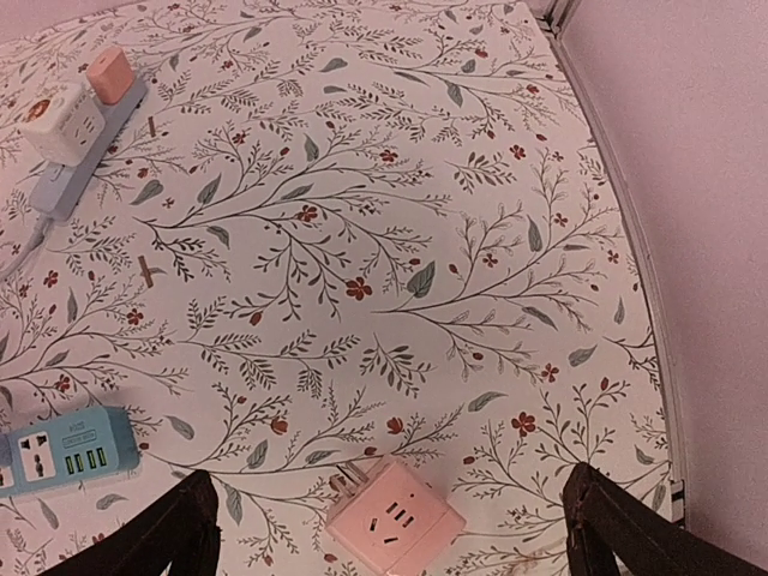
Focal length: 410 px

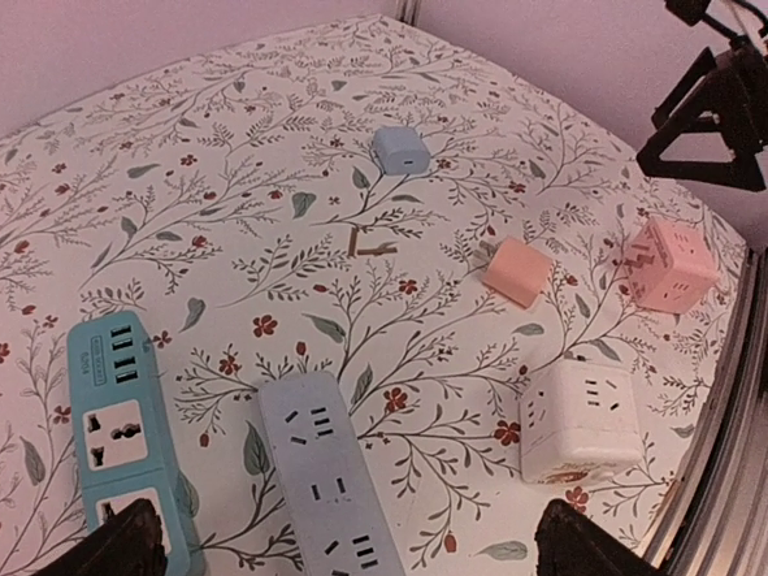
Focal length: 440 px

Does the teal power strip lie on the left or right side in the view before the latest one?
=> left
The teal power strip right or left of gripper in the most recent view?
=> left
